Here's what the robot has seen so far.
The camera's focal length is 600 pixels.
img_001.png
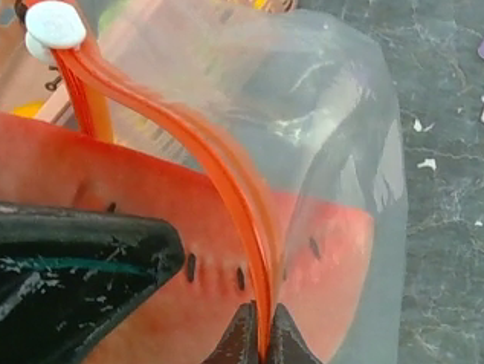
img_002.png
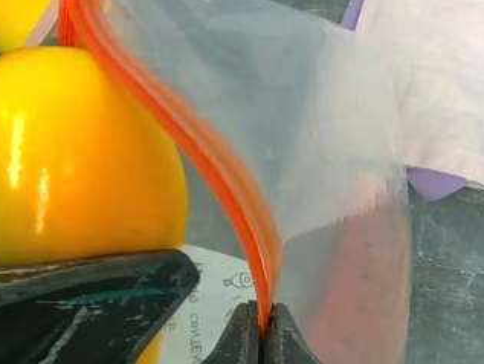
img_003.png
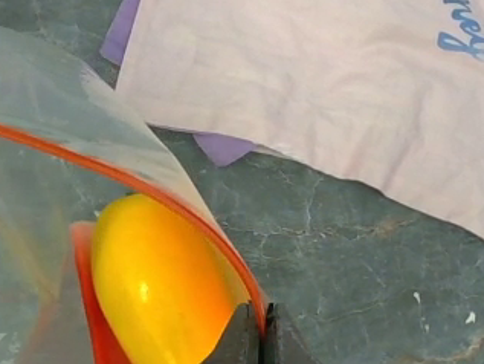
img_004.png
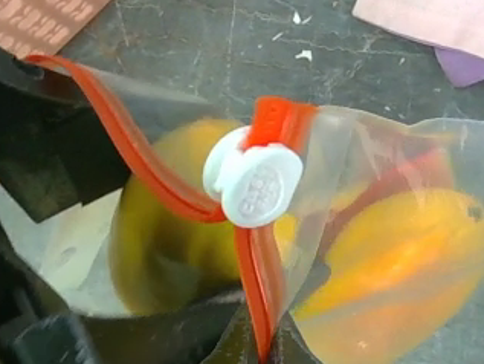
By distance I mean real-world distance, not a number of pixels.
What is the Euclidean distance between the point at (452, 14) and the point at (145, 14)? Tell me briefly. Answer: Around 202 millimeters.
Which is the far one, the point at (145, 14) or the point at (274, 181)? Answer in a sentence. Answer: The more distant is the point at (145, 14).
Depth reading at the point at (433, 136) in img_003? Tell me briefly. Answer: Looks like 452 millimeters.
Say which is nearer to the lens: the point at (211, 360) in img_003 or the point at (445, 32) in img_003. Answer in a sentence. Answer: Pretty sure it's the point at (211, 360) in img_003.
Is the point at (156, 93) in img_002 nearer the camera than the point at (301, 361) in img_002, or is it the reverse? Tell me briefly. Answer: The point at (301, 361) in img_002.
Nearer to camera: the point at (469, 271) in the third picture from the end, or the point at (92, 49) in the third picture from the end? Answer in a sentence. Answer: The point at (92, 49) in the third picture from the end is nearer the lens.
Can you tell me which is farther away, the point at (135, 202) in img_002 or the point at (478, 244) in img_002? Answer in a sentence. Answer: The point at (478, 244) in img_002 is further.
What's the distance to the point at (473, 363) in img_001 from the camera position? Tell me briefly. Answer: Maybe 324 millimeters.
